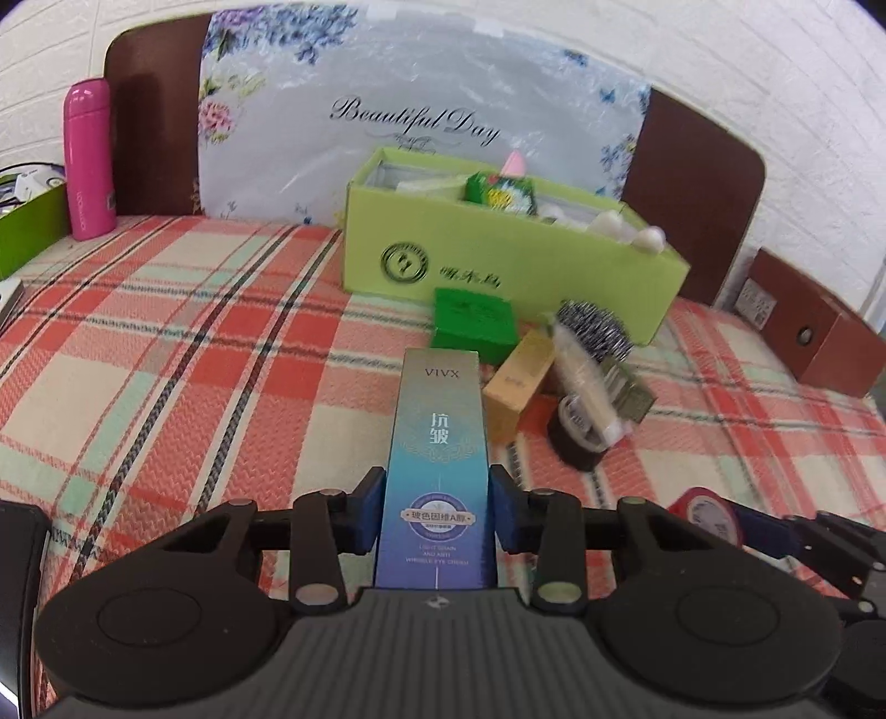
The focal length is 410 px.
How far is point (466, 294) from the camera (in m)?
0.30
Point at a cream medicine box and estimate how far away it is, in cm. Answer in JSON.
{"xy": [435, 542], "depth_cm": 11.2}
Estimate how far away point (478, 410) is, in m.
0.16
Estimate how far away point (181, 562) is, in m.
0.06
